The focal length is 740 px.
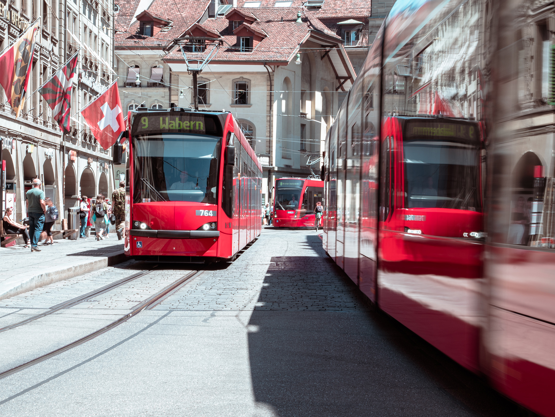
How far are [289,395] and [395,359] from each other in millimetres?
1457

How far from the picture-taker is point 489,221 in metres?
3.76

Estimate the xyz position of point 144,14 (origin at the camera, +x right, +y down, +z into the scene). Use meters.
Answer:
(-10.00, -14.54, 56.21)

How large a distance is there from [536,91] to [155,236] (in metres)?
10.9

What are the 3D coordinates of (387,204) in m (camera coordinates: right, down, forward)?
(0.95, -0.03, 6.43)

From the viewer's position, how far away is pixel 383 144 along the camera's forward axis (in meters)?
6.77

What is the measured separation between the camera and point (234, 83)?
170 feet

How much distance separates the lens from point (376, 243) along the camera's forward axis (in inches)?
282

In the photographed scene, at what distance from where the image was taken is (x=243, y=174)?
681 inches

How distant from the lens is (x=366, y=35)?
6233 cm

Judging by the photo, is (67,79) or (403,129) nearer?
(403,129)

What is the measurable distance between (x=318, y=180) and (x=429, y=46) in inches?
1444

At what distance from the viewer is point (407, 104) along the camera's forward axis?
5652 mm

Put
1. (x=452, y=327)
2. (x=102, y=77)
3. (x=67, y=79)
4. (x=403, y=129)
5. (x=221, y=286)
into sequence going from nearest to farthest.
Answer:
(x=452, y=327)
(x=403, y=129)
(x=221, y=286)
(x=67, y=79)
(x=102, y=77)

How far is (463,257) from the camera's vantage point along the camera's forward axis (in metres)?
4.16

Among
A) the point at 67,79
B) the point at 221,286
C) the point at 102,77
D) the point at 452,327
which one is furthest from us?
the point at 102,77

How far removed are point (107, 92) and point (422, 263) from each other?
19997 mm

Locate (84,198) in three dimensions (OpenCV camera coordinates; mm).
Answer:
(-6689, -344, 25975)

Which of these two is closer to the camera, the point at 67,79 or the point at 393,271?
the point at 393,271

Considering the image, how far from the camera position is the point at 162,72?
5479 centimetres

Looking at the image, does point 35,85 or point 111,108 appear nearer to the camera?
point 111,108

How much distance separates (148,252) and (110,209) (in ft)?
43.4

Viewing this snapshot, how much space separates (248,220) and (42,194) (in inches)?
206
